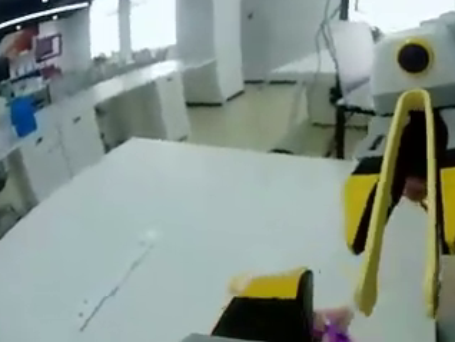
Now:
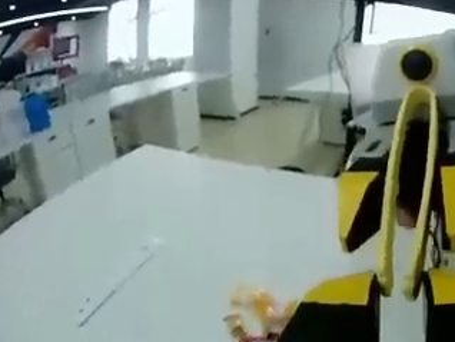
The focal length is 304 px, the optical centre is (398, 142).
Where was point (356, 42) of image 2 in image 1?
[343, 19]
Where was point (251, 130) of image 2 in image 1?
[238, 115]
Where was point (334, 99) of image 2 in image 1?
[322, 79]
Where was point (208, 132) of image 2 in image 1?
[195, 120]
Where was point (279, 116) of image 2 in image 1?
[266, 99]
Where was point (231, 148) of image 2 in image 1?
[219, 134]
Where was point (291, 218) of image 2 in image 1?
[285, 201]
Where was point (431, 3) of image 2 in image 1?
out of view
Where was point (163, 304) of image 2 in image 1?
[163, 299]
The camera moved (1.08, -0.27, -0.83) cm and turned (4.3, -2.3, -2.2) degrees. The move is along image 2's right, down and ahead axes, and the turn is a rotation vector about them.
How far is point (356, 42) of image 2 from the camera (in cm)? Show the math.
In image 1: (343, 19)
Lens distortion: too large to triangulate
Depth by eye ≈ 95.8 cm
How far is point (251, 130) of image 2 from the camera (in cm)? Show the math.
In image 1: (238, 115)
Lens distortion: too large to triangulate
Depth by eye ≈ 348.0 cm
